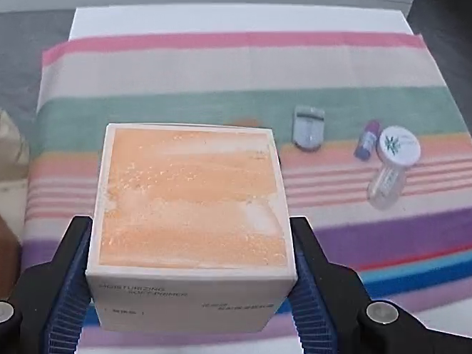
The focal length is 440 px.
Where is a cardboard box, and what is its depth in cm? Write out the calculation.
Location: (190, 245)
Edge pixels: (92, 227), (289, 230)
Size in pixels = sqrt((289 - 92)^2 + (230 - 227)^2) = 197 px
Actual size ≈ 4.9 cm
Depth = focal length * actual size / size in pixels = 440 * 4.9 / 197 = 10.9 cm
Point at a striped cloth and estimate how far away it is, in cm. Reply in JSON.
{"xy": [440, 245], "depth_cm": 41.8}
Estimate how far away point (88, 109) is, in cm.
53.6
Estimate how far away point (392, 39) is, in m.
0.626
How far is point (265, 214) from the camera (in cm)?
10.9
